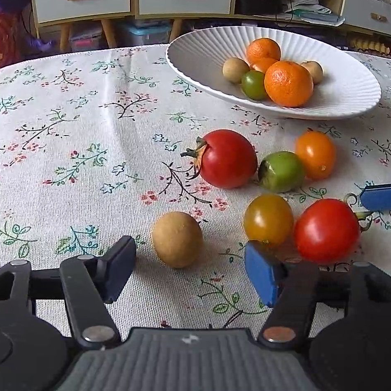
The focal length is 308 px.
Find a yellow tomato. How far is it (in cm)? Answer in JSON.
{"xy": [268, 221], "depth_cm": 15.5}
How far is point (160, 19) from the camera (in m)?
1.097
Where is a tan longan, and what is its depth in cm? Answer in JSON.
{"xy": [177, 239], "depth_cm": 14.7}
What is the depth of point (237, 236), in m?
0.173
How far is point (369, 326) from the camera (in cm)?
5.4
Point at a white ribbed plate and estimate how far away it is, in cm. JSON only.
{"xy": [343, 98], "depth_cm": 24.9}
